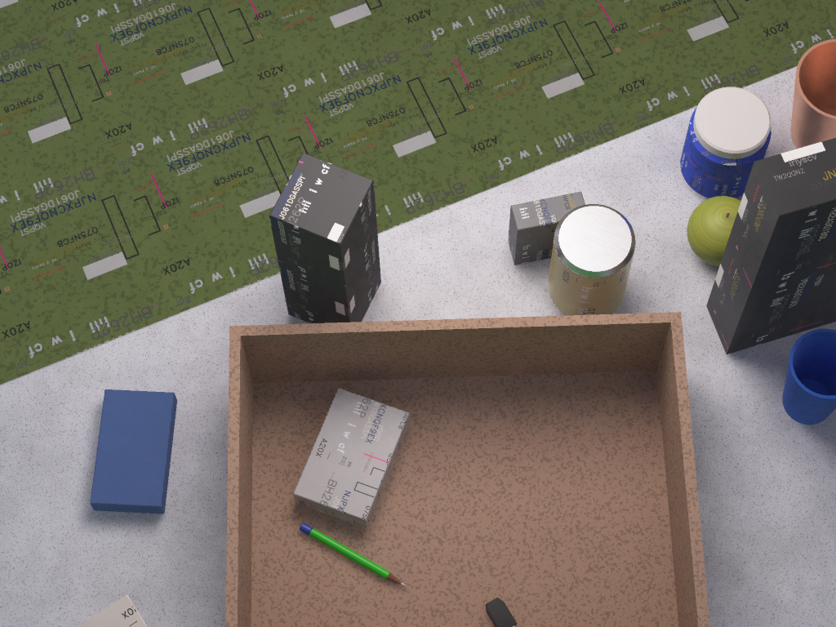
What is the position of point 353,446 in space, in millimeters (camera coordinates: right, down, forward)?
(-58, 121, 1678)

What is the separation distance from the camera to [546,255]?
1775mm

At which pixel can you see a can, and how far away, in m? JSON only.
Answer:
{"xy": [591, 260], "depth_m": 1.660}

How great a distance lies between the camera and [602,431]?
1709 mm

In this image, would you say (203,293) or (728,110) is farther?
(203,293)

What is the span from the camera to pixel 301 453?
1704mm

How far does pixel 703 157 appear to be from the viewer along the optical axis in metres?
1.74

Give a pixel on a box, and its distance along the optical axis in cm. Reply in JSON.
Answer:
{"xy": [326, 242], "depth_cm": 156.3}

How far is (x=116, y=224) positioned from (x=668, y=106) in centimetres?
80.1

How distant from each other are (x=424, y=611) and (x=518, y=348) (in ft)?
0.82

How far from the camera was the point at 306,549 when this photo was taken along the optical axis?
1.67m

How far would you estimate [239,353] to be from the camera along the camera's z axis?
1618 millimetres

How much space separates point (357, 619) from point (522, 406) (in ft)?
0.83

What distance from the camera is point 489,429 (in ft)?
5.61

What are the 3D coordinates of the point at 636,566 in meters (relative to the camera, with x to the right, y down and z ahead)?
(0.197, 0.228, 1.657)

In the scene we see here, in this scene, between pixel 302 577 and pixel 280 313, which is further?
pixel 280 313

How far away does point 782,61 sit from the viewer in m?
2.66
